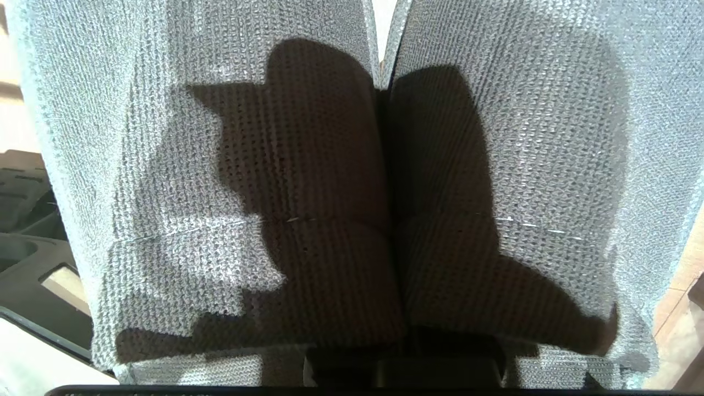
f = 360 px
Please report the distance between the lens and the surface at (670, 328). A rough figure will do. The scene depth at the surface at (670, 328) is 0.53 m.
